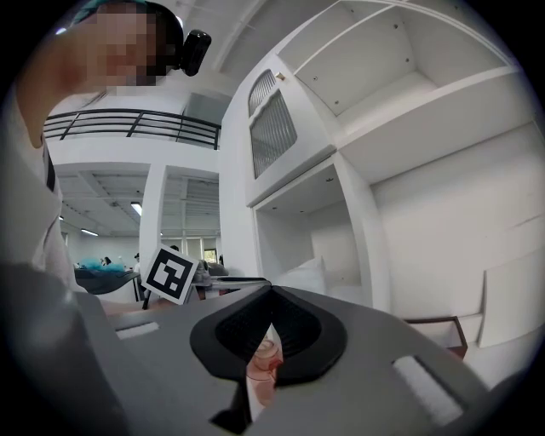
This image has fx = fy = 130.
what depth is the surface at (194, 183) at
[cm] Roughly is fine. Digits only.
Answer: 212
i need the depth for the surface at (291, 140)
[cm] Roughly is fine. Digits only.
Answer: 25
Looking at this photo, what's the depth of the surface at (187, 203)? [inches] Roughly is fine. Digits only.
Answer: 103
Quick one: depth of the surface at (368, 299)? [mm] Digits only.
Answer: 138
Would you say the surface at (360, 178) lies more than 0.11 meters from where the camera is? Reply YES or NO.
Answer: YES
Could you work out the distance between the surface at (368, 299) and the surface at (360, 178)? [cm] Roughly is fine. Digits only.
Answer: 24
